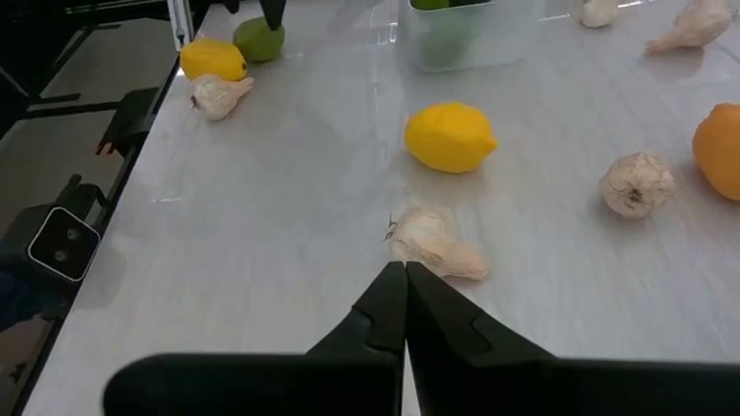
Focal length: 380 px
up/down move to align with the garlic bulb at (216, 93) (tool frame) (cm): up: 3.6
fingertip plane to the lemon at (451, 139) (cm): 17.4
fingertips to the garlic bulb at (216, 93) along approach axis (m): 0.265
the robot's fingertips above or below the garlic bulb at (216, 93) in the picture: below
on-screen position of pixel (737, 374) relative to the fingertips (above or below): below
